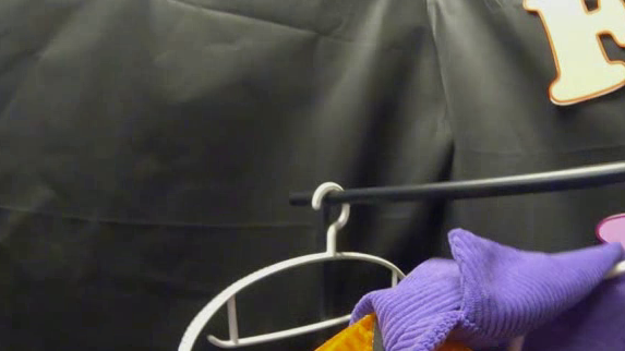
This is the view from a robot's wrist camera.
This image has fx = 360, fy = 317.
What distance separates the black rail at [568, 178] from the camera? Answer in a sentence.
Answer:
The camera is 0.200 meters from the black rail at [568, 178].
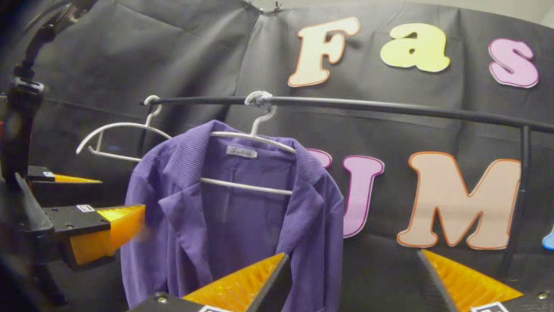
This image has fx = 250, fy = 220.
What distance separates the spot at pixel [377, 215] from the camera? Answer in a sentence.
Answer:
The camera is 0.648 meters from the spot at pixel [377, 215].
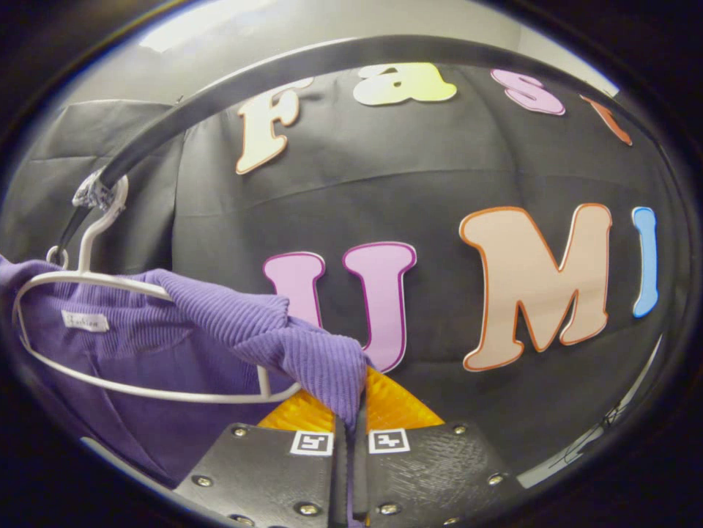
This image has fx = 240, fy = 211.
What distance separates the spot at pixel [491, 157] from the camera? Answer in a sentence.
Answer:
The camera is 0.333 meters from the spot at pixel [491, 157].
